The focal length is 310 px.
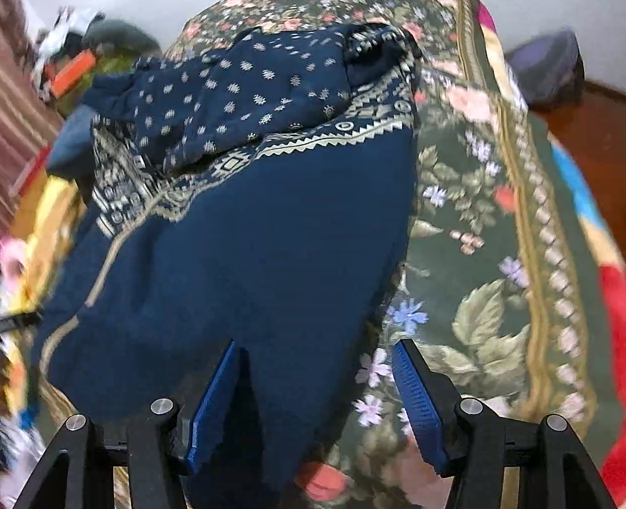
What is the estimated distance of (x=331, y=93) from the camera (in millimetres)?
214

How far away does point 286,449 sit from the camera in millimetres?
96

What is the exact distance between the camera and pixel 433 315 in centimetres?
12.7

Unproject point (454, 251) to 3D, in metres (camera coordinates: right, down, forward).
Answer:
(0.071, -0.002, 0.144)

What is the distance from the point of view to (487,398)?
102 millimetres

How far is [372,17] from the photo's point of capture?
0.494m

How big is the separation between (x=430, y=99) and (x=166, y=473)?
279 mm

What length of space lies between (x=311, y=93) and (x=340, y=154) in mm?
83

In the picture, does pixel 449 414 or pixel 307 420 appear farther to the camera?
pixel 307 420

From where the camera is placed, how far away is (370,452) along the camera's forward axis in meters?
0.100

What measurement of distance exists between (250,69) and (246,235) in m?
0.185

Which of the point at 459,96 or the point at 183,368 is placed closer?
the point at 183,368

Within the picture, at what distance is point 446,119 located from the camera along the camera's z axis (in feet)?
0.690

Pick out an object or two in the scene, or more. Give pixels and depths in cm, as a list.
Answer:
- bedspread [482, 249]: 14.6 cm

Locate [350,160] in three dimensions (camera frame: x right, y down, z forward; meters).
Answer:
(0.021, -0.053, 0.166)

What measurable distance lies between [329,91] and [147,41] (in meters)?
1.806

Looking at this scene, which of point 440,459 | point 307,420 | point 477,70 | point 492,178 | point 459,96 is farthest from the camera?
point 477,70

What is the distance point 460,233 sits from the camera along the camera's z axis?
0.152m
